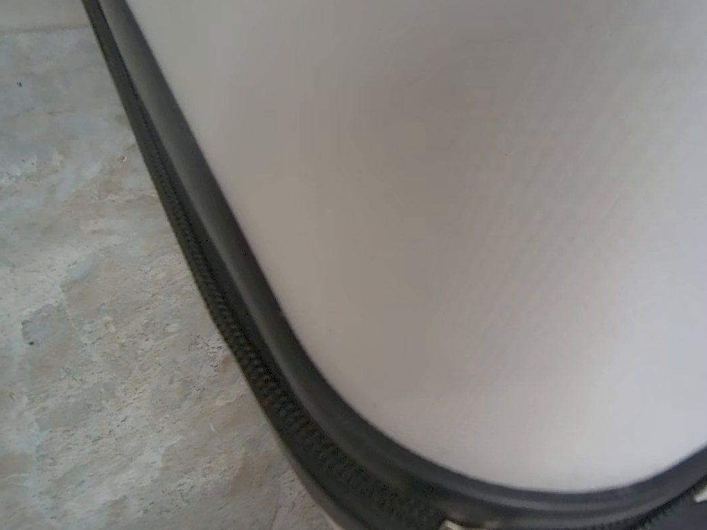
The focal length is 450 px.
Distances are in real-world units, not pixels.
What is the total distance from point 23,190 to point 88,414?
142mm

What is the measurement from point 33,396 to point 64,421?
0.018m

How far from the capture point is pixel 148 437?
0.634 feet

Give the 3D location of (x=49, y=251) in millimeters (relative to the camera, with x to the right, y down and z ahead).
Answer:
(-146, -4, 255)

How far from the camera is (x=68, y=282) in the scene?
243 mm

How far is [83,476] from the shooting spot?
0.602 ft

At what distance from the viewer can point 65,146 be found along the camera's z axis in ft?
1.008

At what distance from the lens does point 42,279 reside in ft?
0.800

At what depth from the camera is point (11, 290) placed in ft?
0.786

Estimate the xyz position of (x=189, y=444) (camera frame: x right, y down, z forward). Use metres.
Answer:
(-0.064, 0.069, 0.190)

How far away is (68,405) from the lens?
0.202 meters

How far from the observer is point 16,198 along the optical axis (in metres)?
0.277

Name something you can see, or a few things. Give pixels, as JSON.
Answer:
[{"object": "black zip band", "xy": [250, 349]}]

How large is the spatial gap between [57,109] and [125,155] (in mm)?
62
